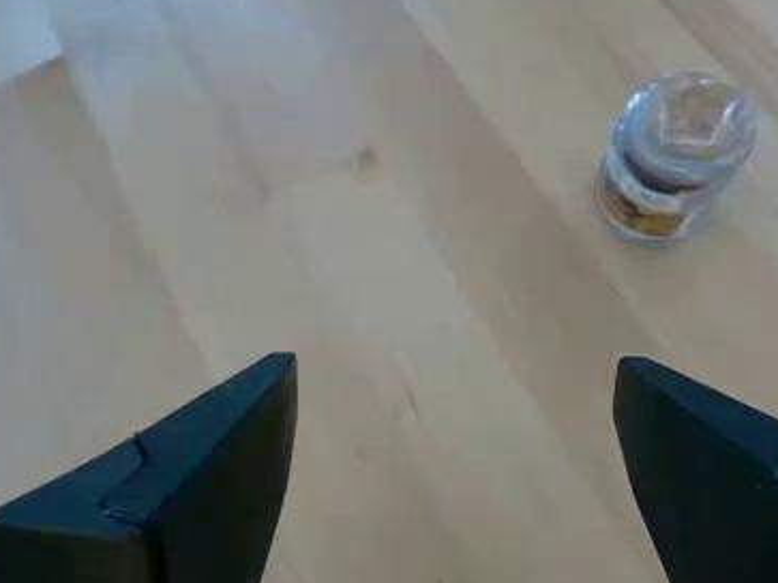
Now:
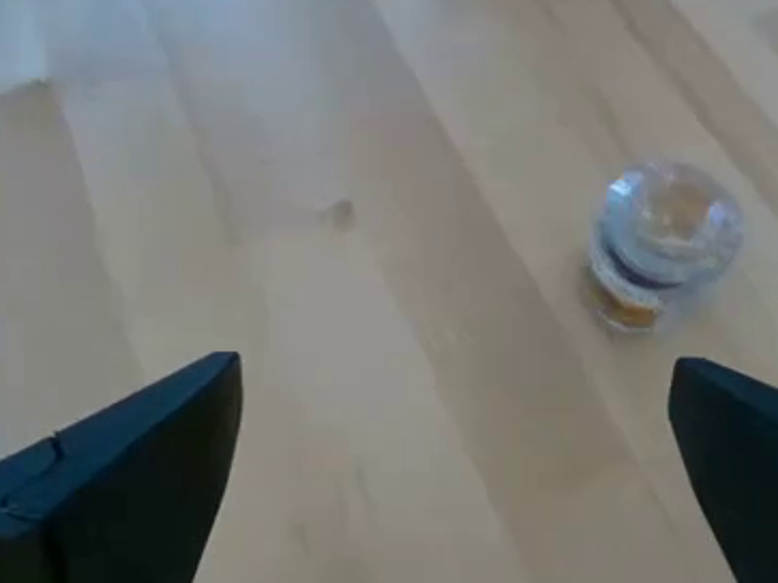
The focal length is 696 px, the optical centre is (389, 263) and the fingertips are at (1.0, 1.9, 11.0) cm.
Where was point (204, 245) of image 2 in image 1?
[232, 202]
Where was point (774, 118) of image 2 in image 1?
[765, 29]
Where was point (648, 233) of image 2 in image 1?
[667, 136]
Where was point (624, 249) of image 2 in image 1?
[645, 154]
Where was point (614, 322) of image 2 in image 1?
[636, 233]
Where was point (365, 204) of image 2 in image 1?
[386, 149]
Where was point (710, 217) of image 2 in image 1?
[726, 115]
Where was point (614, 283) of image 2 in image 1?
[635, 192]
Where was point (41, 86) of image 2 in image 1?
[55, 65]
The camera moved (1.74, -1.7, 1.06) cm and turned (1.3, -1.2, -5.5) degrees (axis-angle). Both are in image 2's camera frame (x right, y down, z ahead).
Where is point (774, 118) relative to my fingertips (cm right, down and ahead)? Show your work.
Same point in image 1: (765, 29)
Lens distortion: small
With the camera's turn undone = (765, 29) rotated by (-1.3, 1.2, 5.5) degrees = (802, 82)
Disparity in y = 82 - 118 = -36 px
Pixels from centre = 82 - 263 = -181 px
Depth = (focal length * move down - pixels from centre * move ahead) / disparity = (696 * (-1.7) - (-181) * 1.06) / (-36) = (-1183.2 - (-191.86)) / (-36) = -991.34 / (-36) = 27.5 cm
Right of the camera ~ 15.4 cm
Down from the camera ~ -5.8 cm
Offset = (right, down, depth) - fingertips = (15.4, -5.8, 27.5) - (1.0, 1.9, 11.0) = (14.4, -7.7, 16.5) cm
Between the fingers? no
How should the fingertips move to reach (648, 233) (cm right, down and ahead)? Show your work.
Same point in image 1: (667, 136)
Lens distortion: small
With the camera's turn undone = (667, 136) rotated by (-1.3, 1.2, 5.5) degrees = (693, 179)
Disparity in y = 179 - 233 = -54 px
Pixels from centre = 179 - 263 = -84 px
Depth = (focal length * move down - pixels from centre * move ahead) / disparity = (696 * (-1.7) - (-84) * 1.06) / (-54) = (-1183.2 - (-89.04)) / (-54) = -1094.16 / (-54) = 20.3 cm
Right of the camera = (x - centre x) * depth / focal length = (648 - 389) * 20.3 / 696 = 7.6 cm
Down from the camera = (y - centre y) * depth / focal length = (233 - 263) * 20.3 / 696 = -0.9 cm
Offset = (right, down, depth) - fingertips = (7.6, -0.9, 20.3) - (1.0, 1.9, 11.0) = (6.6, -2.8, 9.3) cm
Between the fingers? no
